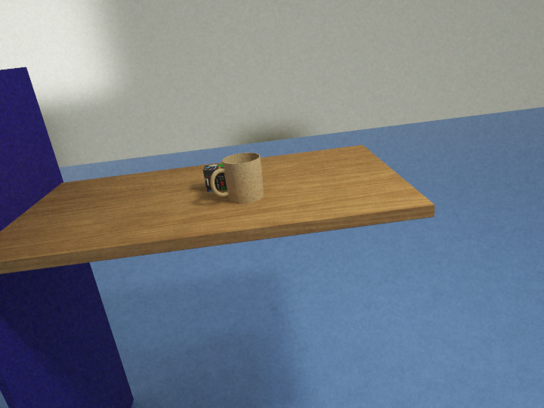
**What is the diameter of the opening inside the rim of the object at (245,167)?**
8.6 centimetres

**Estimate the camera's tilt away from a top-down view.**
68°

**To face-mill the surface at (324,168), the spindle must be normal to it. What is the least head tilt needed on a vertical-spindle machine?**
0°

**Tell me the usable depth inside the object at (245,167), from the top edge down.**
9.4 centimetres

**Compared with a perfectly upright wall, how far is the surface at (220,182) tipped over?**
0°

